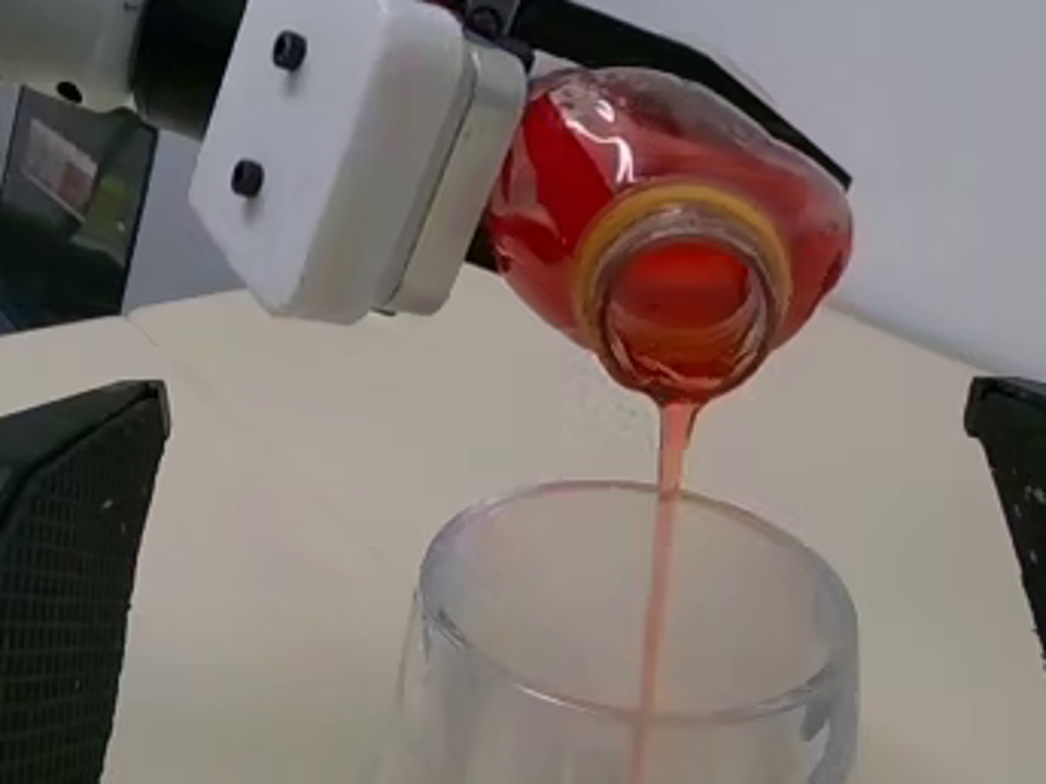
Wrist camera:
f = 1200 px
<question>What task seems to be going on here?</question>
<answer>Pouring a drink into a glass</answer>
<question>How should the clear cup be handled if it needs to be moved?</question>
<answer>Grip it gently around its sides and keep it upright so that nothing spills or breaks.</answer>
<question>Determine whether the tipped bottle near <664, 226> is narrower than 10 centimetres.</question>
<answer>yes</answer>
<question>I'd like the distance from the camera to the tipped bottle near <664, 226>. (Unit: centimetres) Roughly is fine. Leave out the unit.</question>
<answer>17</answer>
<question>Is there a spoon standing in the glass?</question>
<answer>No, there is no spoon in the glass.</answer>
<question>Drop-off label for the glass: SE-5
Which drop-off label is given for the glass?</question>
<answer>The glass should go to SE-5.</answer>
